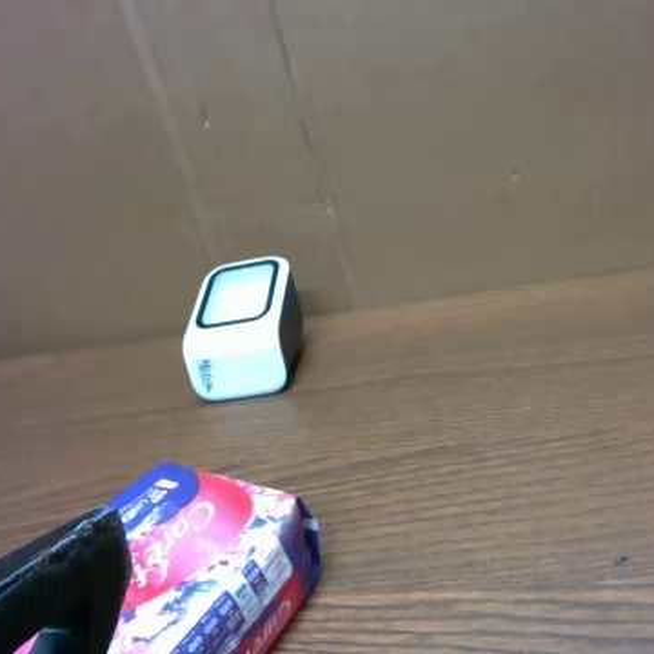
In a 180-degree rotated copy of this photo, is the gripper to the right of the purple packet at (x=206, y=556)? No.
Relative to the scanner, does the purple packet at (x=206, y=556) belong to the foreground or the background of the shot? The foreground.
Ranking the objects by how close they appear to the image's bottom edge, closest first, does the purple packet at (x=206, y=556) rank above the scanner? Yes.
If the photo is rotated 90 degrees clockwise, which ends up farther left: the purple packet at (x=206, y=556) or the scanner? The purple packet.
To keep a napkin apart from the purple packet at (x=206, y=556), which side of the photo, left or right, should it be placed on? Right.
